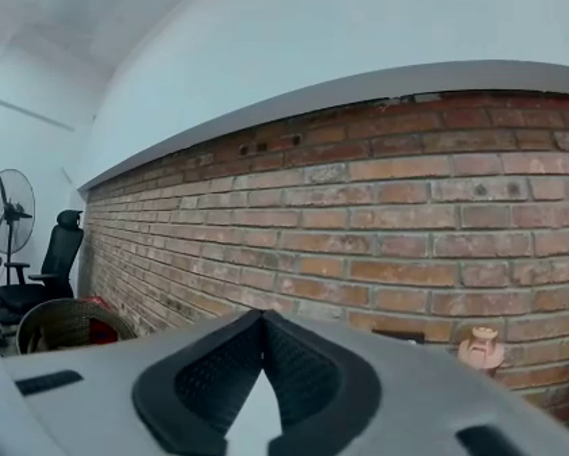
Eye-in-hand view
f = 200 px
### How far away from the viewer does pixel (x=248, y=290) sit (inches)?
22.4

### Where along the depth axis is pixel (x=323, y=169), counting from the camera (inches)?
20.1

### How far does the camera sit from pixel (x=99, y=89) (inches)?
66.2

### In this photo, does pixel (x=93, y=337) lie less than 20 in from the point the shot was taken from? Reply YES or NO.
NO

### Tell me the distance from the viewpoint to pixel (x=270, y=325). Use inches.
3.9

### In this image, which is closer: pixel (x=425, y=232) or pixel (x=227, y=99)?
pixel (x=425, y=232)

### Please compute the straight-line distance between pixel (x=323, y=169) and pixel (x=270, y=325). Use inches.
18.5

